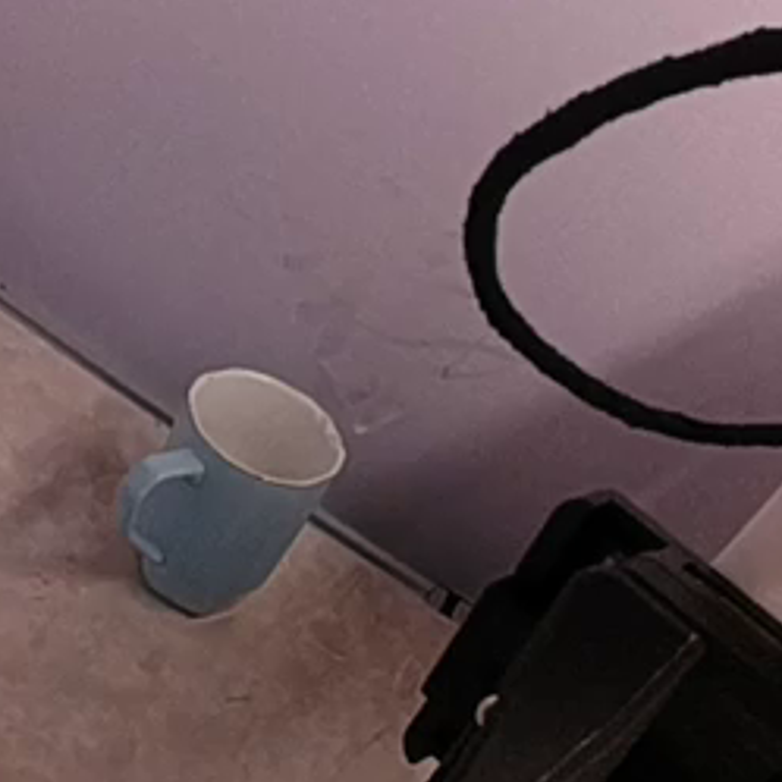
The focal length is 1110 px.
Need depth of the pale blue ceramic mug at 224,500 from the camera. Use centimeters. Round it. Looks like 51 cm.
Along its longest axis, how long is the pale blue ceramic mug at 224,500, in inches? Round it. I'd put the pale blue ceramic mug at 224,500 at 5 in.
